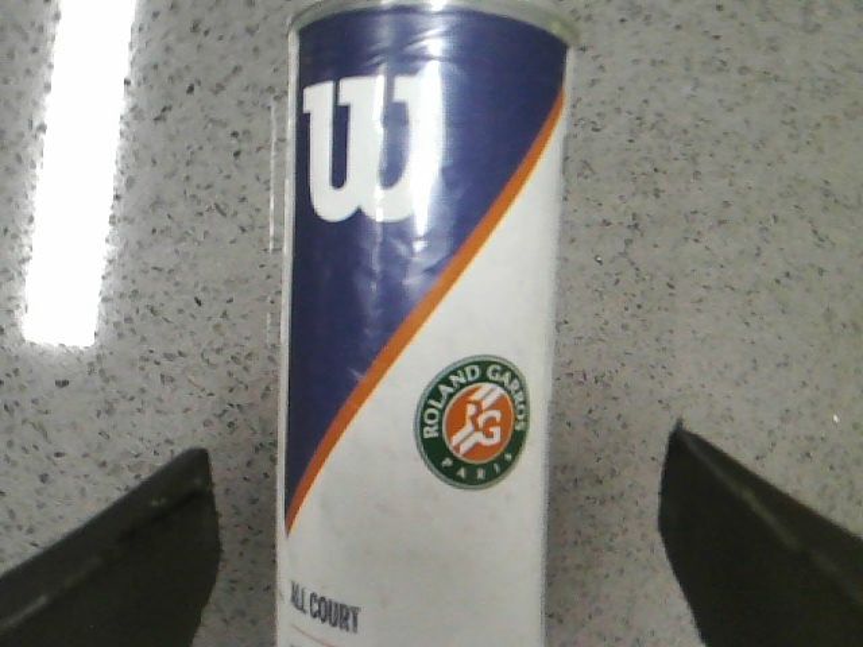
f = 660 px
Determine the lateral and vertical displacement of the end effector required to align it with the can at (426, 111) in the gripper's frame. [cm] Use a full sentence. The offset is 0.3 cm to the left and 6.1 cm up.
how far away is the can from the camera in this shot
[cm] Tell me briefly. Roughly 13.4 cm from the viewpoint.
